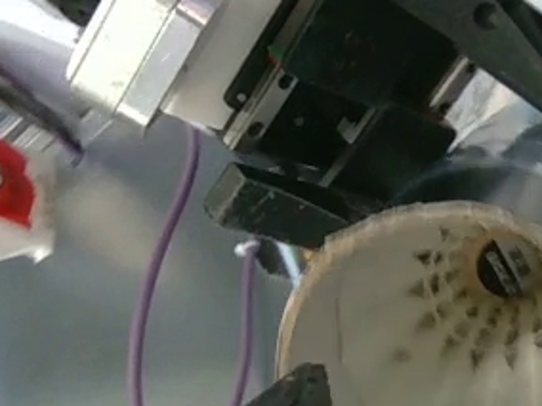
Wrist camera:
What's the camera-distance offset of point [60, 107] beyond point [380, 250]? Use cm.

73.7

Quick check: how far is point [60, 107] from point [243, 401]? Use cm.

41.1

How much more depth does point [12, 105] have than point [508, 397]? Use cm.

69.2

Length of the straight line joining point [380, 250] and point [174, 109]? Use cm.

15.0

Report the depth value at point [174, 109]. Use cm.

28.2

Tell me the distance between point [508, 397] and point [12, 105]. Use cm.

75.7

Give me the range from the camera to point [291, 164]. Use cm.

31.8

